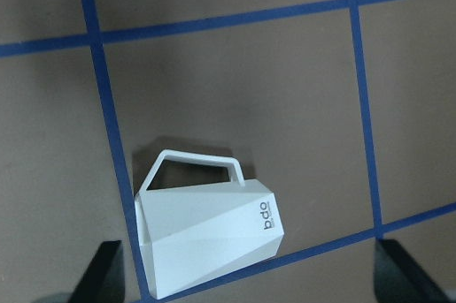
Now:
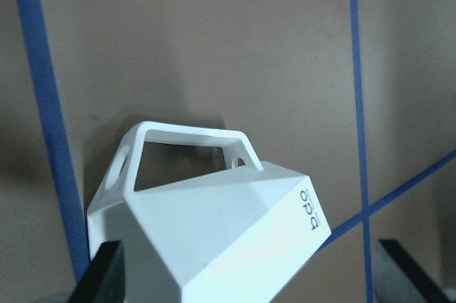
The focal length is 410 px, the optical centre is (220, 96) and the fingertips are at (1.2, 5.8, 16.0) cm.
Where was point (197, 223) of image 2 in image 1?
[175, 212]
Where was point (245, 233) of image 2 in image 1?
[204, 222]
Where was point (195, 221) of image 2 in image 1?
[174, 211]
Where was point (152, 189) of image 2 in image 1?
[159, 190]
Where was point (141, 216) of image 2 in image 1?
[144, 204]
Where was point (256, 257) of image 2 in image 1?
[210, 238]
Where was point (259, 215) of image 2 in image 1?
[218, 213]
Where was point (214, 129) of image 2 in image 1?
[214, 156]
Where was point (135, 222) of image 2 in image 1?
[142, 207]
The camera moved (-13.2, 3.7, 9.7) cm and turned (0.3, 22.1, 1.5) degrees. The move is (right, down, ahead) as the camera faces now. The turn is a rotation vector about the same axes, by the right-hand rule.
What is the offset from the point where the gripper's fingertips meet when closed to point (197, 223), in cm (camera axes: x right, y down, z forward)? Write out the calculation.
Match in image 1: (175, 212)
Lens distortion: small
Without the rotation = (175, 212) rotated by (-0.3, -22.1, -1.5) degrees = (2, 233)
Parallax in x = 2 - 197 = -195 px
Pixels from centre = 2 - 220 = -218 px
Depth = (focal length × move right - pixels from centre × move ahead) / parallax = (410 × (-13.2) - (-218) × 9.7) / (-195) = (-5412 - (-2114.6)) / (-195) = -3297.4 / (-195) = 16.9 cm
Right of the camera = (x - centre x) × depth / focal length = (197 - 220) × 16.9 / 410 = -0.9 cm
Down from the camera = (y - centre y) × depth / focal length = (223 - 96) × 16.9 / 410 = 5.2 cm
Offset = (right, down, depth) - fingertips = (-0.9, 5.2, 16.9) - (1.2, 5.8, 16.0) = (-2.1, -0.6, 0.9) cm
Between the fingers? maybe
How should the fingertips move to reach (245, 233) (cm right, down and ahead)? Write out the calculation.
Match in image 1: (204, 222)
Lens distortion: small
Without the rotation = (204, 222) rotated by (-0.3, -22.1, -1.5) degrees = (38, 239)
Parallax in x = 38 - 245 = -207 px
Pixels from centre = 38 - 220 = -182 px
Depth = (focal length × move right - pixels from centre × move ahead) / parallax = (410 × (-13.2) - (-182) × 9.7) / (-207) = (-5412 - (-1765.4)) / (-207) = -3646.6 / (-207) = 17.6 cm
Right of the camera = (x - centre x) × depth / focal length = (245 - 220) × 17.6 / 410 = 1.1 cm
Down from the camera = (y - centre y) × depth / focal length = (233 - 96) × 17.6 / 410 = 5.9 cm
Offset = (right, down, depth) - fingertips = (1.1, 5.9, 17.6) - (1.2, 5.8, 16.0) = (-0.1, 0.1, 1.6) cm
Between the fingers? no
